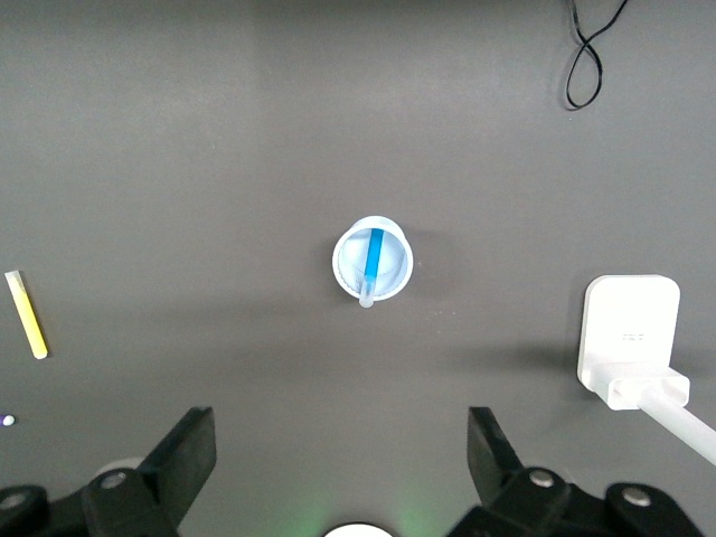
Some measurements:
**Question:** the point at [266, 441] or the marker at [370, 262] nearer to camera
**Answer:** marker at [370, 262]

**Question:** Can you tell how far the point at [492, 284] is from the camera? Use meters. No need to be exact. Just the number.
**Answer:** 0.59

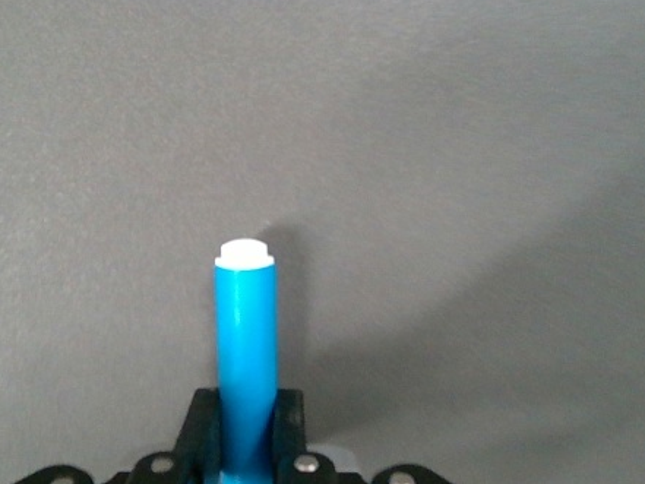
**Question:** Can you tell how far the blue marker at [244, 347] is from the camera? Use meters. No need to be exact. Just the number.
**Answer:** 0.14

